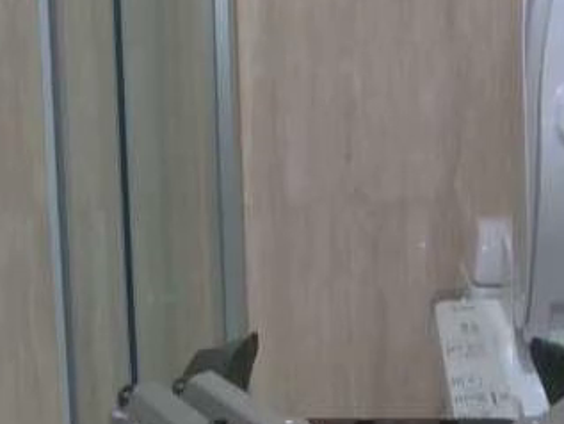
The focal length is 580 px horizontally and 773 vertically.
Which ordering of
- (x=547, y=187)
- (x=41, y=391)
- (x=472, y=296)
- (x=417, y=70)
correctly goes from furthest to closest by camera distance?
(x=41, y=391) > (x=417, y=70) > (x=472, y=296) > (x=547, y=187)

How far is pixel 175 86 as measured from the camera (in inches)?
33.54

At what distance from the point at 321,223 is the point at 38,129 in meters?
0.48

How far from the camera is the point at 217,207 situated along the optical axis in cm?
94.2

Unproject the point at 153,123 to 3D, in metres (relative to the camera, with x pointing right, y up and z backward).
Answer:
(-0.156, 0.082, -0.748)

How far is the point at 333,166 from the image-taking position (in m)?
0.97

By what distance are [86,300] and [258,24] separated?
528 millimetres

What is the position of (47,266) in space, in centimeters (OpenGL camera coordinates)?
(-38.4, -6.6, -103.8)

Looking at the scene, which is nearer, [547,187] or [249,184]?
[547,187]

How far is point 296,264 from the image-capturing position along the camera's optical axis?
3.236ft

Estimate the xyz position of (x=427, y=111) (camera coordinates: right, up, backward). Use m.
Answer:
(0.245, 0.126, -0.947)

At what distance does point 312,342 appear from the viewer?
0.98m

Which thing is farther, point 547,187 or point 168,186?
point 168,186

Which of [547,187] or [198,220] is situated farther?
[198,220]

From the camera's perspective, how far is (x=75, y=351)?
54.8 cm

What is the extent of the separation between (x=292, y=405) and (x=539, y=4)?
0.63 metres

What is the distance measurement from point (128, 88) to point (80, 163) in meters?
0.08

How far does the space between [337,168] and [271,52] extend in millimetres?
183

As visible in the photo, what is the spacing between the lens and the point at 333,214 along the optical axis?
97.5cm

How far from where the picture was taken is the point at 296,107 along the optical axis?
978 mm

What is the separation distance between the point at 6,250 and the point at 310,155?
0.52 metres

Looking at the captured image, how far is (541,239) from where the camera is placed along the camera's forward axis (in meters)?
0.58

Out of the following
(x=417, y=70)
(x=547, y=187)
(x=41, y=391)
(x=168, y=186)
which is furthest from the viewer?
(x=41, y=391)
